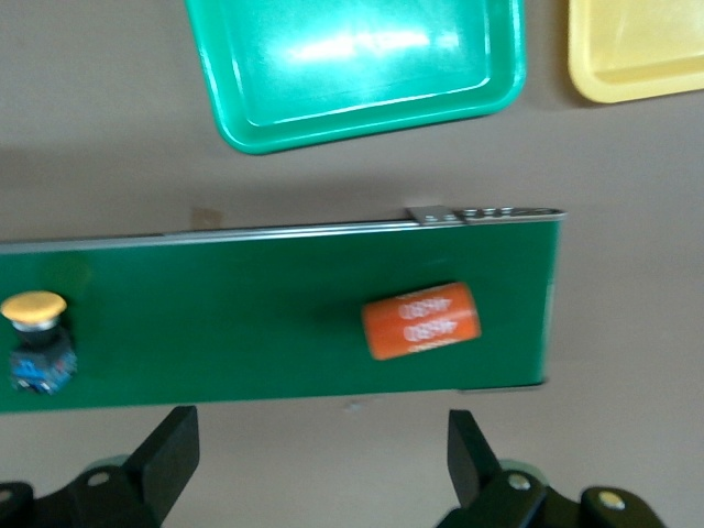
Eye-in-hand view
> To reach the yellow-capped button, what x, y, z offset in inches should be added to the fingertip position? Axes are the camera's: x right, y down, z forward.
(-9.5, -1.1, 6.4)
